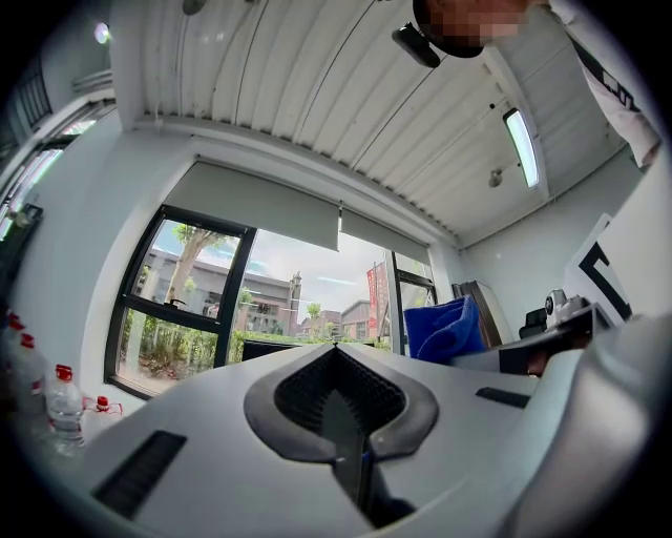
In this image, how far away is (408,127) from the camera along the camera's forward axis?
126.8 centimetres

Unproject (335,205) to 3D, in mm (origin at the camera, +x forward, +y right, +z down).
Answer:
(1870, 20, -746)

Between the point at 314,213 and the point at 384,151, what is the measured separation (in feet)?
3.65

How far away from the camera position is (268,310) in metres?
1.20

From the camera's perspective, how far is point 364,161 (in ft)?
5.59

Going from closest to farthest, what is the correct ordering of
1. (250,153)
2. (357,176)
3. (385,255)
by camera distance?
1. (250,153)
2. (357,176)
3. (385,255)

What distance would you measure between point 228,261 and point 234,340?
639 millimetres

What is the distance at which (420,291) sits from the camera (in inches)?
92.02

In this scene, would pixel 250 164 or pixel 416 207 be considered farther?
pixel 416 207

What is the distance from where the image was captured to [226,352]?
0.91 metres

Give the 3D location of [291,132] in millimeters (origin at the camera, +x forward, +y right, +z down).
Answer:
(1401, -462, -1457)

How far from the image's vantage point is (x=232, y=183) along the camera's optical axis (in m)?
1.34

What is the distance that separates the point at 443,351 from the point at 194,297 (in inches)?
56.84

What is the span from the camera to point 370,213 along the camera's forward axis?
205.9 centimetres

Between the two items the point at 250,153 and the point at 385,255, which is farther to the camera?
the point at 385,255

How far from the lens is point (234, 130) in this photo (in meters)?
1.19

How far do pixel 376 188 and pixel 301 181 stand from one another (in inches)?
37.27
